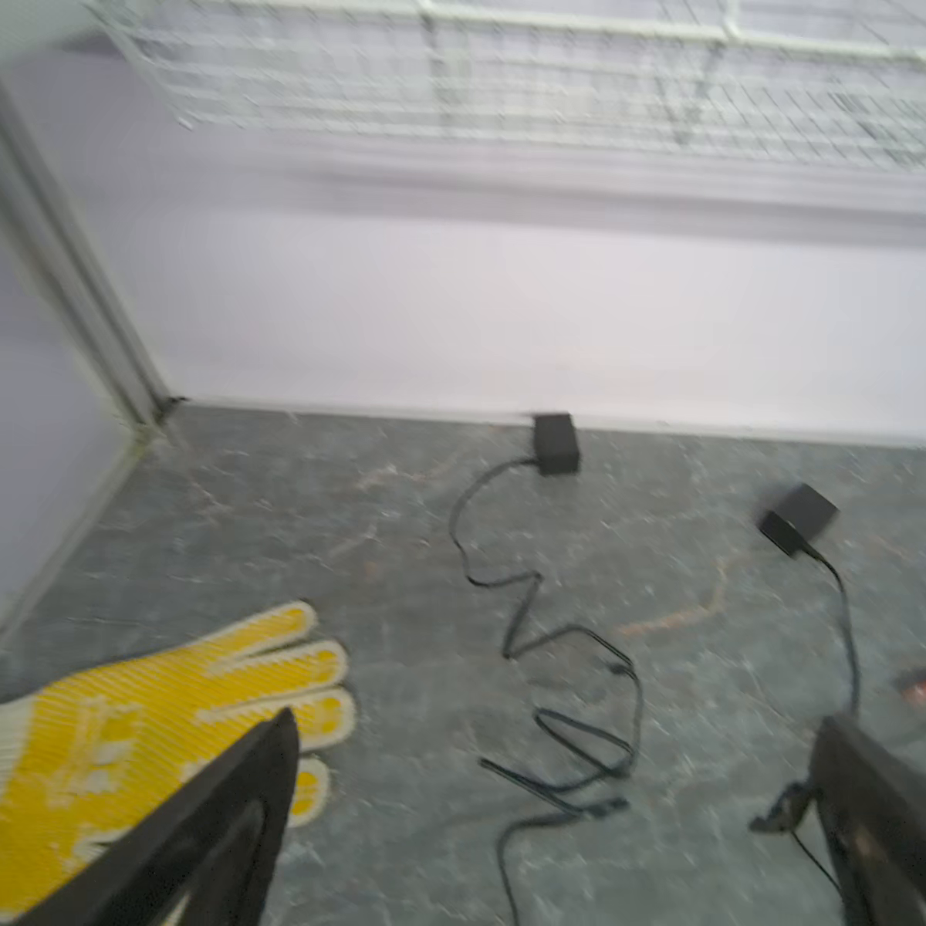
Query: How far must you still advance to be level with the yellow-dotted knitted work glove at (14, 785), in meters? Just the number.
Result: 0.118
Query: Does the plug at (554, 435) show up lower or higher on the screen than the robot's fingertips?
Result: Higher.
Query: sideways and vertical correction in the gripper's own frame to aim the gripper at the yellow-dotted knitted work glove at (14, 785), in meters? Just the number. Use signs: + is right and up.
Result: [-0.280, -0.186]
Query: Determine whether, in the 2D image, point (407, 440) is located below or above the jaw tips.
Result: Above.
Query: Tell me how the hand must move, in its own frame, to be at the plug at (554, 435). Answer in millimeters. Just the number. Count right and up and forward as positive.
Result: [17, -101, 350]
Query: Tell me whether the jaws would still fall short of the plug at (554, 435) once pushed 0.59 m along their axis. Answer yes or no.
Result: No.
